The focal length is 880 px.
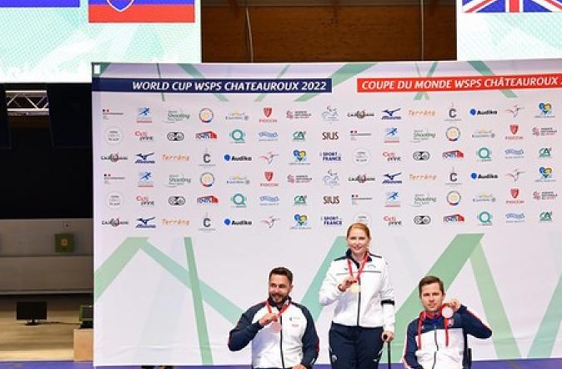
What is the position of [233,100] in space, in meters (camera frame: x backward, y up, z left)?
(-7.20, 0.68, 0.38)

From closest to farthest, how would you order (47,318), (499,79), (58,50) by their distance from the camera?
(499,79)
(58,50)
(47,318)

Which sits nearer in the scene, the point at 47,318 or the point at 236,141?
the point at 236,141

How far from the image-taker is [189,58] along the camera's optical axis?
27.7 ft

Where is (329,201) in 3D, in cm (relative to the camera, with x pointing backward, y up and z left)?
(-718, -14, -40)

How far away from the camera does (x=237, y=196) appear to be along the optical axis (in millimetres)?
7210

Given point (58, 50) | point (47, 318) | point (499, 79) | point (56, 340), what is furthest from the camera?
point (47, 318)

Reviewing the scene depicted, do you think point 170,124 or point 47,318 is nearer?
point 170,124

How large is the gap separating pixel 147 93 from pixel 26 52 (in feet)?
6.17

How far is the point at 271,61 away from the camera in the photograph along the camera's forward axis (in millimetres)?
12353

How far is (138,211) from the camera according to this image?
7.19 metres

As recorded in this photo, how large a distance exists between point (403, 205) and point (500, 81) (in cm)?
128

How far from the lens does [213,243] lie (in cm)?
718

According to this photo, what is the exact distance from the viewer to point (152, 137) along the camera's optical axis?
7.21 m

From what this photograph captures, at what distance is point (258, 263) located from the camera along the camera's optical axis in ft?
23.5

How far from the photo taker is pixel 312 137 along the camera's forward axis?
23.6ft

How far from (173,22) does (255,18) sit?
157 inches

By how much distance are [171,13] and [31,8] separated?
1.29 m

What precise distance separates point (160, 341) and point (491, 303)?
106 inches

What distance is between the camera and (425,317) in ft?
17.1

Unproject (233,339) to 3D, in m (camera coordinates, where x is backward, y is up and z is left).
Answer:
(-4.97, -0.87, 0.26)

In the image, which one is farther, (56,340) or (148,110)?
(56,340)

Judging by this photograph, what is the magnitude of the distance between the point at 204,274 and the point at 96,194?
3.48 feet
